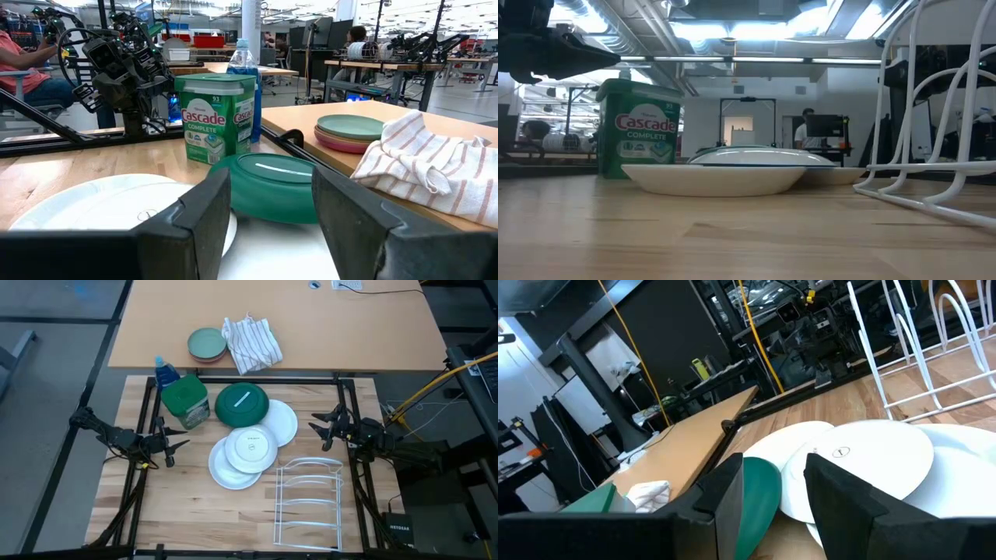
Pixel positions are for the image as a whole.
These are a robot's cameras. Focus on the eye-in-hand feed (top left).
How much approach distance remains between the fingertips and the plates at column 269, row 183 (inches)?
about 8.8 in
